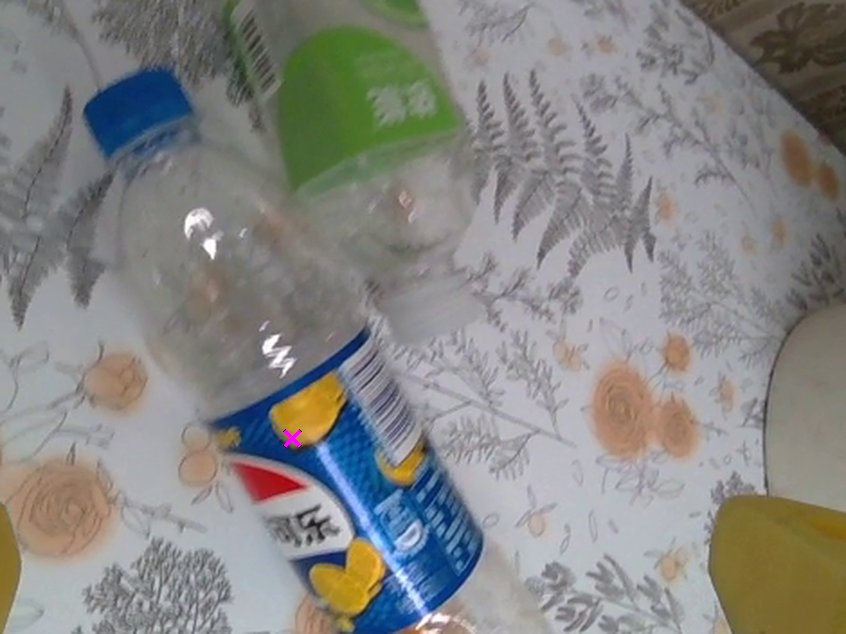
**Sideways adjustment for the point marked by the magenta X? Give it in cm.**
1.8 centimeters to the left

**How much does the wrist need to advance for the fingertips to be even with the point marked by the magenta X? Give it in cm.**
8.1 centimeters

